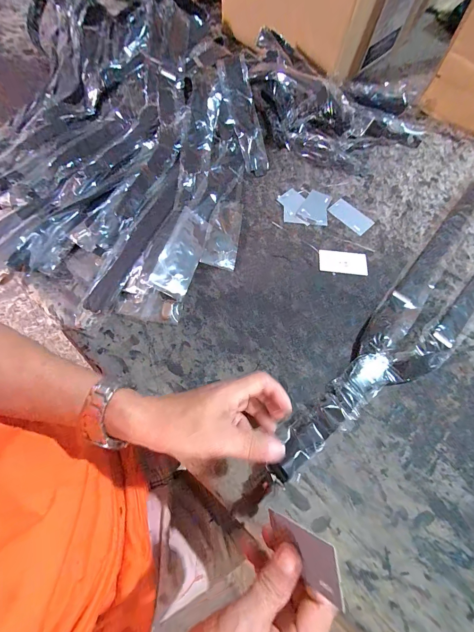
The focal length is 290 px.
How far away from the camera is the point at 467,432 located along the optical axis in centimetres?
34.7

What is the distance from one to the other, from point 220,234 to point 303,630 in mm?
420

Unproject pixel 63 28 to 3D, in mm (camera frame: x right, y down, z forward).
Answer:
(-332, -550, 555)

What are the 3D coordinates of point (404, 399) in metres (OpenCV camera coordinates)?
(0.209, 0.104, 0.360)

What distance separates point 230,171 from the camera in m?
0.488

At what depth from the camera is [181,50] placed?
55.2 centimetres

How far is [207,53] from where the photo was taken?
0.575 m

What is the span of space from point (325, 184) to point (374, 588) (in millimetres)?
549

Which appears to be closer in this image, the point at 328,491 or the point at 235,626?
the point at 235,626

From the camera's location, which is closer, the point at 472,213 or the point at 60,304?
the point at 60,304

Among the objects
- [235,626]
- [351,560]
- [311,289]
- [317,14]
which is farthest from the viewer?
[317,14]

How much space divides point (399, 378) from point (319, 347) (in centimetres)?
10.2

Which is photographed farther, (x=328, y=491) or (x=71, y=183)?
(x=71, y=183)

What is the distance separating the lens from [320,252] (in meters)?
0.449

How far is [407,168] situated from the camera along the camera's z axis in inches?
21.25

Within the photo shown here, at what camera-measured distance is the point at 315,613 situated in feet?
0.648

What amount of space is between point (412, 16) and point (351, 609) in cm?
111.5

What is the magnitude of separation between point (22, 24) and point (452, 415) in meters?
1.116

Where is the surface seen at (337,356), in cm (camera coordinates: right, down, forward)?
(13.2, 5.4, 38.1)

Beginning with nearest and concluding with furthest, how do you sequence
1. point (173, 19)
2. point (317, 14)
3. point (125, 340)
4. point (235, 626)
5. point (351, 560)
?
point (235, 626), point (351, 560), point (125, 340), point (173, 19), point (317, 14)

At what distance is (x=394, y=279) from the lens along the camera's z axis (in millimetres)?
430

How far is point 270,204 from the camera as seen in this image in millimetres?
488

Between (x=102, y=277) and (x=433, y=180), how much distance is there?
59.3 cm
